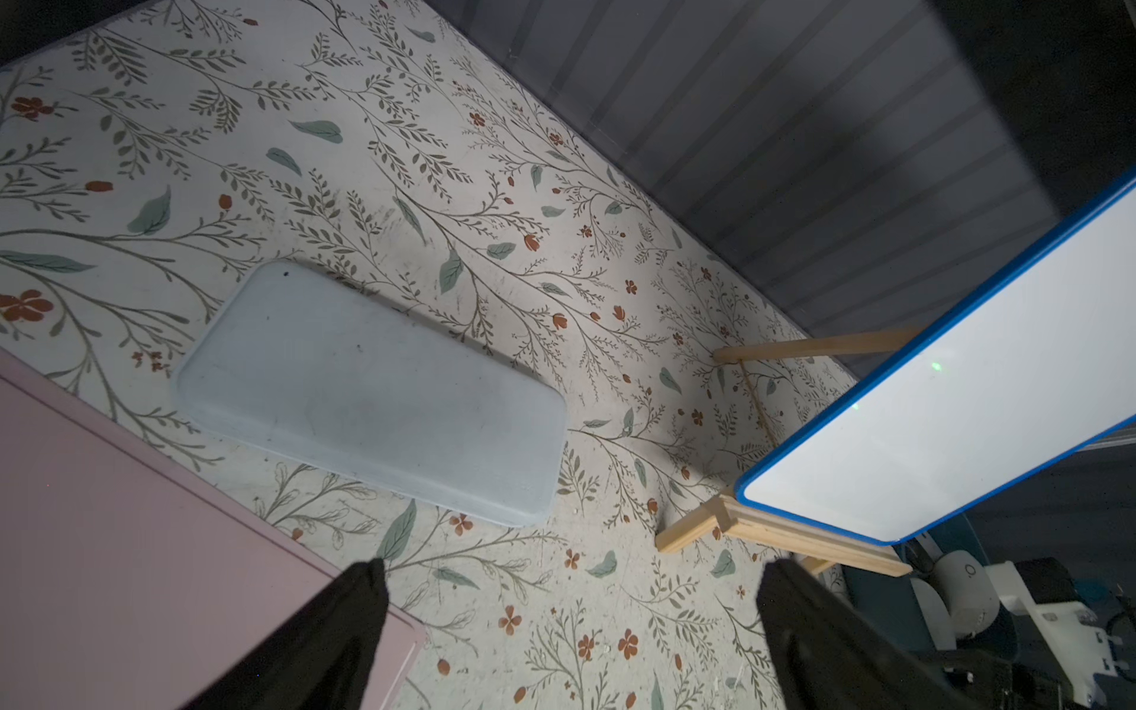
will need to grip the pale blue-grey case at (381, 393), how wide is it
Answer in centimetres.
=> Probably around 9.6 centimetres.
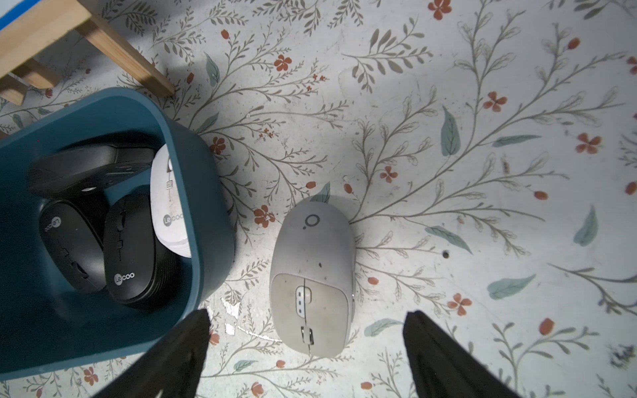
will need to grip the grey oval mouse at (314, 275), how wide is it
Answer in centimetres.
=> Probably around 6.1 centimetres.
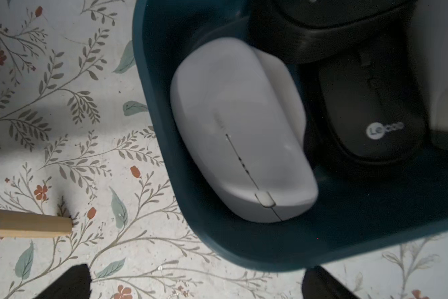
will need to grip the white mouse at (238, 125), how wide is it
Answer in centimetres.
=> Probably around 6.9 centimetres.
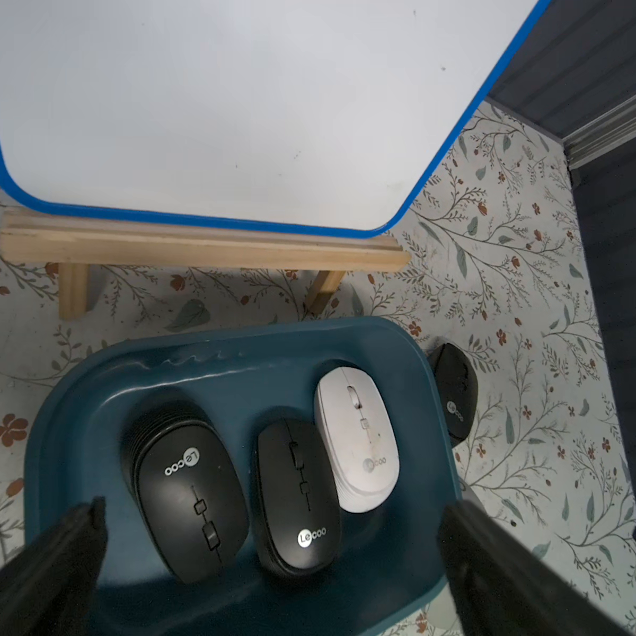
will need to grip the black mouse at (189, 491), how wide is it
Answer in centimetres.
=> Probably around 5.6 centimetres.
